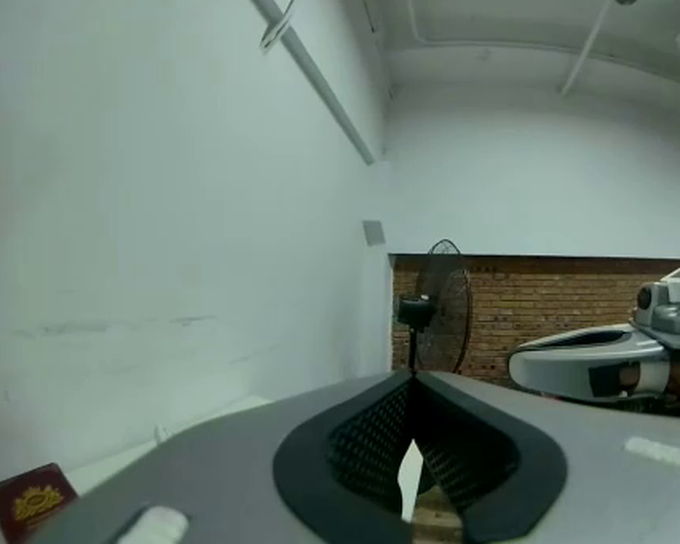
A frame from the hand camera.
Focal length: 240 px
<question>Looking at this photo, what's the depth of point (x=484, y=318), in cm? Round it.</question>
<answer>164 centimetres</answer>
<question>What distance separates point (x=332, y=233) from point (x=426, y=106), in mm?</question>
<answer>1499 millimetres</answer>
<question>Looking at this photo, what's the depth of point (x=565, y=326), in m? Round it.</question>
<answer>1.35 metres</answer>
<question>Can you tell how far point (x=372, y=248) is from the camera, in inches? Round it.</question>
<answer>73 inches</answer>
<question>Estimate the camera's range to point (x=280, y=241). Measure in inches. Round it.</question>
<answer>37 inches</answer>
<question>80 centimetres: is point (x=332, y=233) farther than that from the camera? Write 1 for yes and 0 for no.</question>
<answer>1</answer>
